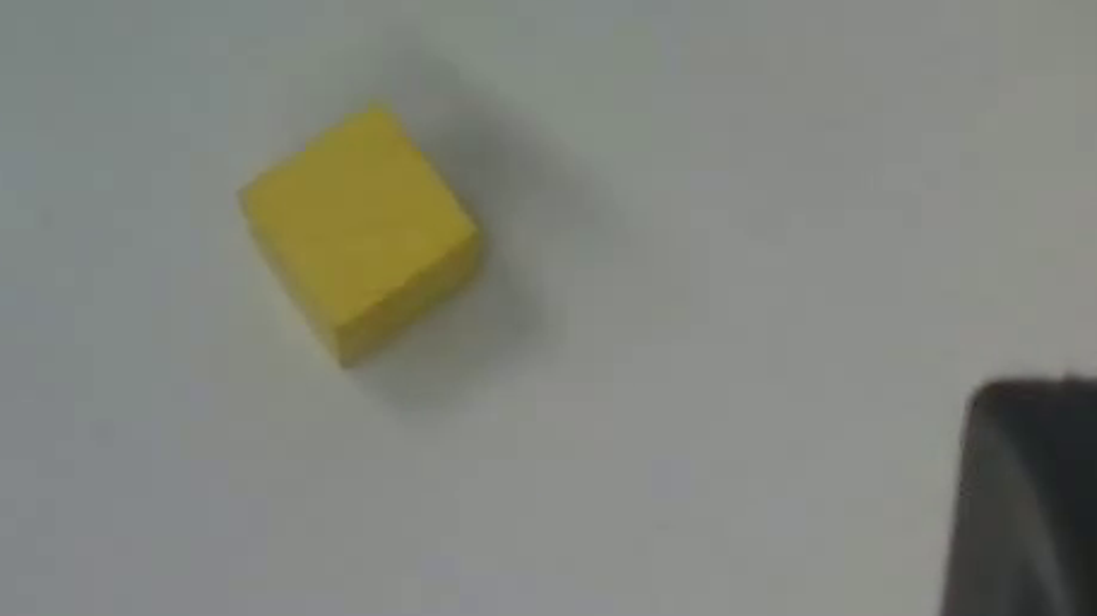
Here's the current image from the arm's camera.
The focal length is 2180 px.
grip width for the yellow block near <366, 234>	3.7 cm
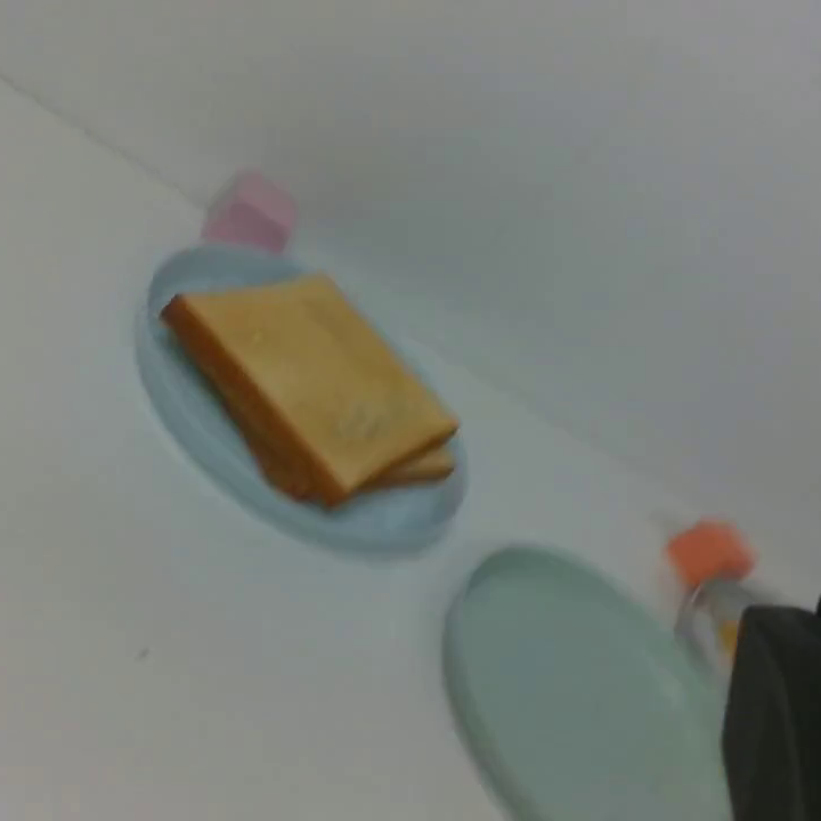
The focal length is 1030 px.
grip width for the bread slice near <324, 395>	10.6 cm
